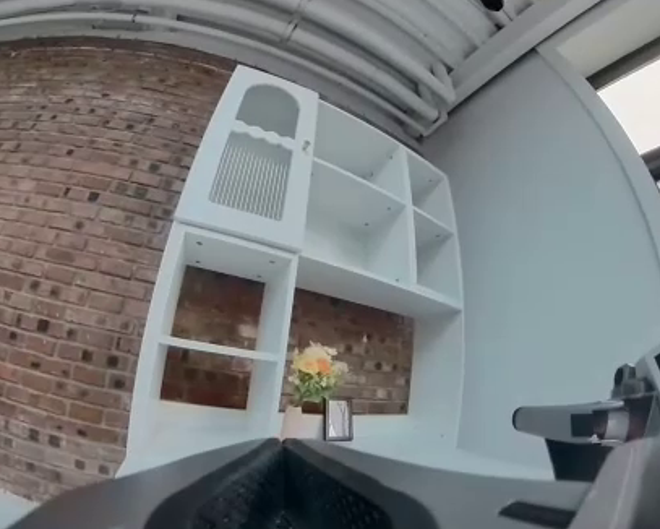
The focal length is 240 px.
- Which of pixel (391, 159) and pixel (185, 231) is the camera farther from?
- Pixel (391, 159)
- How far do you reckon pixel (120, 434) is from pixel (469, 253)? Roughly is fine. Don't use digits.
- One hundred sixty-eight centimetres
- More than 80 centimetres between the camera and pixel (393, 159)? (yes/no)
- Yes
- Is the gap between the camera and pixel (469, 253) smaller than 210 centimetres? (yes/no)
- Yes
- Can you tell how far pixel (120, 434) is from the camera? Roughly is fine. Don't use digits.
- Forty-three centimetres
